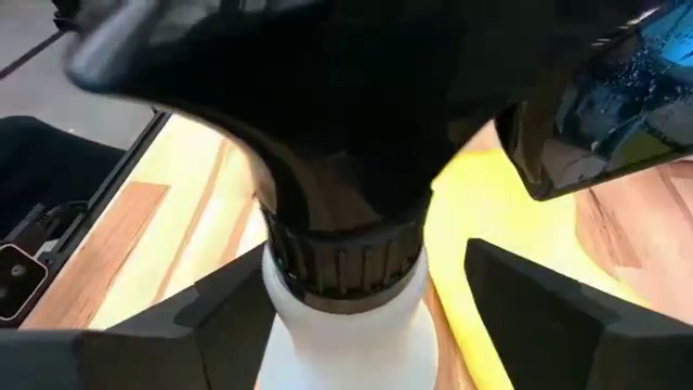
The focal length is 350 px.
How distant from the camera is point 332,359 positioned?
92mm

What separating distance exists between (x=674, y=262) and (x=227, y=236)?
37.0 centimetres

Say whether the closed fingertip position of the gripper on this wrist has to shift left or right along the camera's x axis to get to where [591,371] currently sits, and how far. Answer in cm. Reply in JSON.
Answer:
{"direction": "right", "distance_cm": 3.2}

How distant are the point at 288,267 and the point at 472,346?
20.5 centimetres

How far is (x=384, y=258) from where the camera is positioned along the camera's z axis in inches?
2.80

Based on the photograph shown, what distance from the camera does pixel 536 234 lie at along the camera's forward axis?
0.30 meters

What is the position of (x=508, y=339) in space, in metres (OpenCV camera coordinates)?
(0.040, 0.035, 0.084)

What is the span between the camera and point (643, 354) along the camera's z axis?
0.05 metres

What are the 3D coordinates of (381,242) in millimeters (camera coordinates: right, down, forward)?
(7, 9, 68)

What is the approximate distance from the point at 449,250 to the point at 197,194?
23.8 centimetres

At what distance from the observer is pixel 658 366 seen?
49 millimetres

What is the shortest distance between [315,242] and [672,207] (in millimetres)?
395

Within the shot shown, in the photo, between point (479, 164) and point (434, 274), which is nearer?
point (434, 274)

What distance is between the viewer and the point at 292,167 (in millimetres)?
56

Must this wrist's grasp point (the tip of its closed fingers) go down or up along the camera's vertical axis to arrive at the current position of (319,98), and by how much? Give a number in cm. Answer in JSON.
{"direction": "up", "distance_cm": 3.2}

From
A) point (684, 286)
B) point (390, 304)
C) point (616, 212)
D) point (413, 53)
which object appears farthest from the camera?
point (616, 212)

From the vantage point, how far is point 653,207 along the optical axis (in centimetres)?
31.7

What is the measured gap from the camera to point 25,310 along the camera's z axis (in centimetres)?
25.8

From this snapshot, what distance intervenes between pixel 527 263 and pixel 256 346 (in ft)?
0.23

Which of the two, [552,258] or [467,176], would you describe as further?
[467,176]

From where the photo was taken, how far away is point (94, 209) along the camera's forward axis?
32.6 cm

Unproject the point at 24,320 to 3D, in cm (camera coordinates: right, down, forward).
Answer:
(-23.8, 9.2, 25.8)

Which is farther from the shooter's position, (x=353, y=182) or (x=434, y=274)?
(x=434, y=274)

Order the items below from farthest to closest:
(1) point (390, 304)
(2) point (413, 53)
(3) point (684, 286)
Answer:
(3) point (684, 286) > (1) point (390, 304) > (2) point (413, 53)

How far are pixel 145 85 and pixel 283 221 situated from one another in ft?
0.11

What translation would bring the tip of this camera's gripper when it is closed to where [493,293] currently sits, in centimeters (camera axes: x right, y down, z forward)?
(2.8, 0.6, -2.0)

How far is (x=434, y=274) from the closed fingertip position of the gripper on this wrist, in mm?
182
